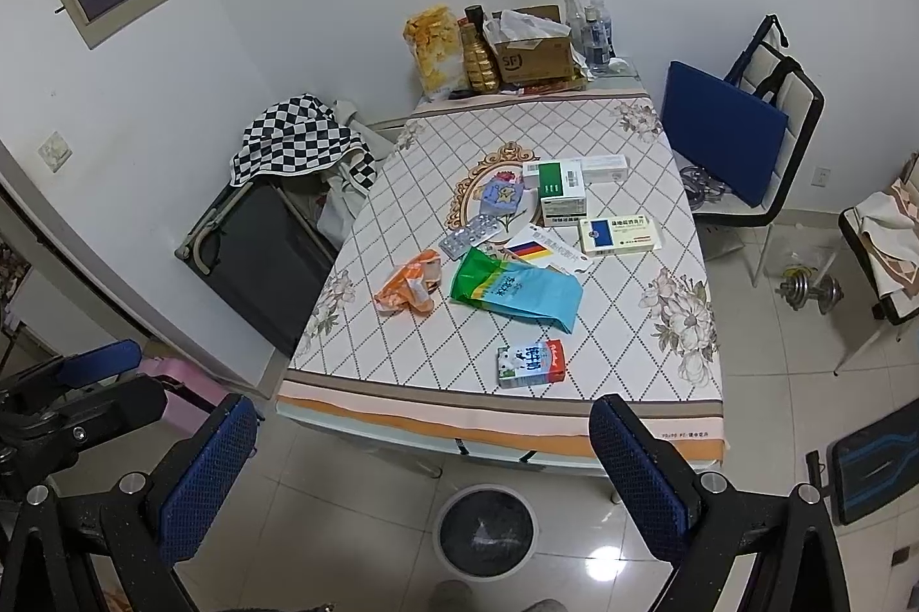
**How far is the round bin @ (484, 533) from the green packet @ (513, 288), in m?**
0.794 metres

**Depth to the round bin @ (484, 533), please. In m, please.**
0.946 metres

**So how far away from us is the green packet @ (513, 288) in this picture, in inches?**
22.0 inches

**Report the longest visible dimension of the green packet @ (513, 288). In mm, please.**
188 millimetres

